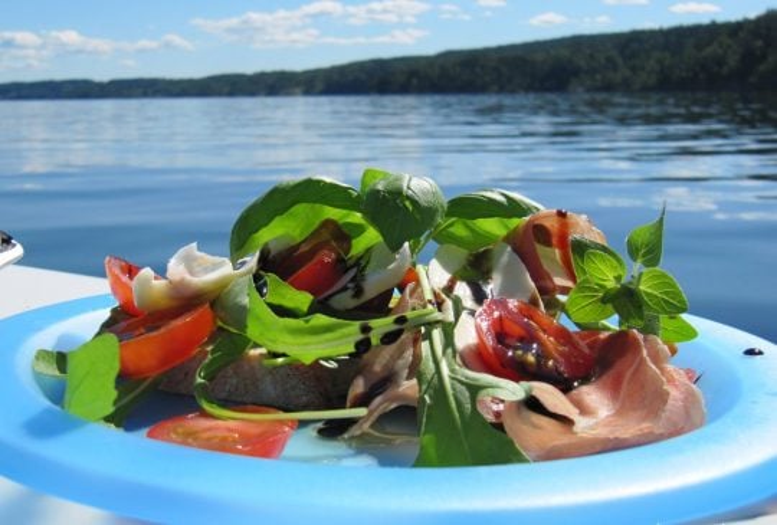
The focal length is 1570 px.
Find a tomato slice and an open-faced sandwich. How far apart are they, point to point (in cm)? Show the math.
Tomato slice: pixel (228, 433), depth ~ 42.1 cm
Open-faced sandwich: pixel (399, 325), depth ~ 41.8 cm
Offset across the image ~ 5.4 cm
Depth offset = 42.1 - 41.8 = 0.3 cm
Distance = sqrt(offset across the image**2 + depth offset**2) = sqrt(5.4**2 + 0.3**2) = 5.4 cm
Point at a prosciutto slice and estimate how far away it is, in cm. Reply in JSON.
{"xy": [610, 404], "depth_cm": 41.9}
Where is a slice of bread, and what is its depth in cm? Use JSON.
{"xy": [271, 383], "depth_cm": 45.9}
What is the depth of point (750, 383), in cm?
45.2
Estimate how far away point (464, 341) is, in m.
0.43
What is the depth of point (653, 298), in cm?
44.7
